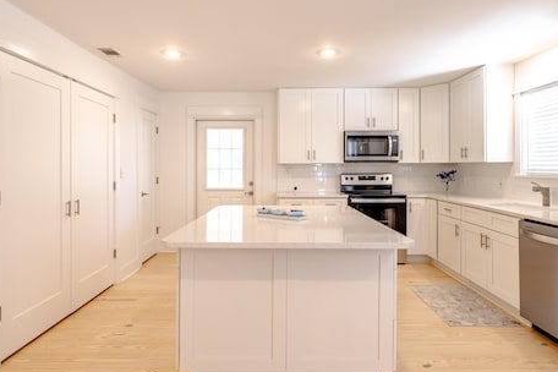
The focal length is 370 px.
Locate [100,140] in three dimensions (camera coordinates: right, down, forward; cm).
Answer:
(-171, -45, 373)

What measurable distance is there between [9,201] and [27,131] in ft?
1.66

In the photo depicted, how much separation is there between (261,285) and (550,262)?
1.98 meters

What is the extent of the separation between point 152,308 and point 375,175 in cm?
312

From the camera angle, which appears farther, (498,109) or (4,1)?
(498,109)

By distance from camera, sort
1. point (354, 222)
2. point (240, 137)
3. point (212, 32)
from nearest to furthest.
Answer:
point (354, 222) < point (212, 32) < point (240, 137)

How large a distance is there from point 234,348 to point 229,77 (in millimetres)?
3269

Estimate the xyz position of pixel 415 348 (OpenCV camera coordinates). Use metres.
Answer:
(0.94, 1.11, 2.53)

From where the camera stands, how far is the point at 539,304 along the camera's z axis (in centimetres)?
258

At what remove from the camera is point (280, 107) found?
192 inches

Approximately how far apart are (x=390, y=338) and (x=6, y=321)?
7.95 feet

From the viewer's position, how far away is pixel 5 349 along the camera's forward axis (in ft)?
8.36

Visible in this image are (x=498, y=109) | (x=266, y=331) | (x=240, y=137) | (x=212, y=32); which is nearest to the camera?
(x=266, y=331)

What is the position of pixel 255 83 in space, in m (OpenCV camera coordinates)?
(-0.29, -1.30, 4.75)

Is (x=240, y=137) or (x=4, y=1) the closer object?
(x=4, y=1)

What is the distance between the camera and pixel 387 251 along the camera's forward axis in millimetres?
1958

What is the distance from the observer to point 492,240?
10.4 ft

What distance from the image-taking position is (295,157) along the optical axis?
4892mm

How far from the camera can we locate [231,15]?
2.63 metres

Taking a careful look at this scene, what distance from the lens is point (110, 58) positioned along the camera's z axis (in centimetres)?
372

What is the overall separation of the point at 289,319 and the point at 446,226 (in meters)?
2.86

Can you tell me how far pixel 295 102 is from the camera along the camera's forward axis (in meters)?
4.86

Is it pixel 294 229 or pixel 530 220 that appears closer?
pixel 294 229
